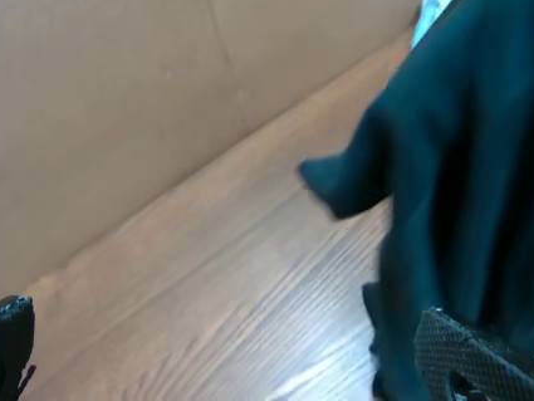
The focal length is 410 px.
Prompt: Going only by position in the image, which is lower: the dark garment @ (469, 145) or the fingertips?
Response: The fingertips are lower in the image.

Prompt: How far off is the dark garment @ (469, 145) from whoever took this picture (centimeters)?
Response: Close to 14.4 cm.

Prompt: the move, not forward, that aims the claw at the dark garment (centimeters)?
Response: 8.6 cm to the right and 1.8 cm up, roughly.

